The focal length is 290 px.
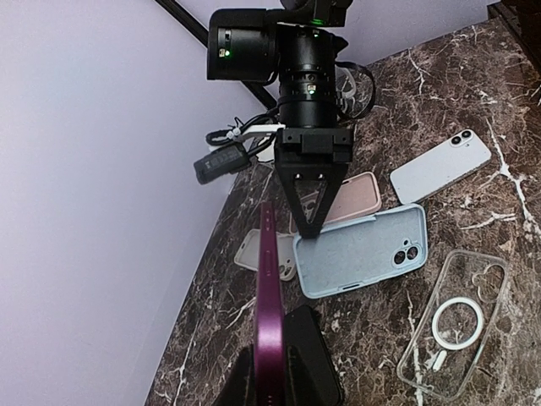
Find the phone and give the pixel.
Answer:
[269, 288]

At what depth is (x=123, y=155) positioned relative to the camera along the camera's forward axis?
0.585 metres

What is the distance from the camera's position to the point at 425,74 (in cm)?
46.6

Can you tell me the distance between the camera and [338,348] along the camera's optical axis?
1.015 ft

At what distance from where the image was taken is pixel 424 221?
0.918ft

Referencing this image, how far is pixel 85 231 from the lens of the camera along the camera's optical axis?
1.650 feet

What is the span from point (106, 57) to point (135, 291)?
548 millimetres

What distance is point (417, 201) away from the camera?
0.344 meters

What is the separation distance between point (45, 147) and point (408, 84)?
0.734 metres

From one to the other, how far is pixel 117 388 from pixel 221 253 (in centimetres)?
37.8

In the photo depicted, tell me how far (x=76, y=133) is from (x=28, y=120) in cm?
11.4

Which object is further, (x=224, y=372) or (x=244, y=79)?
(x=224, y=372)

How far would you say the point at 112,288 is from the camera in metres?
0.518

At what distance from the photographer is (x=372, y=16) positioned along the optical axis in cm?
57.6

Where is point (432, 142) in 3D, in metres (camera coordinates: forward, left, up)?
(0.379, -0.254, 0.092)

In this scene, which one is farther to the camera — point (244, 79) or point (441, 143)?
point (441, 143)

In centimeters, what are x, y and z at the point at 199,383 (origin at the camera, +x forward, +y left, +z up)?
(41.6, 10.7, -30.1)

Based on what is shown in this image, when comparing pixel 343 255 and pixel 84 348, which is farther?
pixel 84 348

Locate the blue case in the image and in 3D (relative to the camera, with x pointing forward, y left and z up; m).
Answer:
(363, 249), at (0.289, -0.105, -0.048)
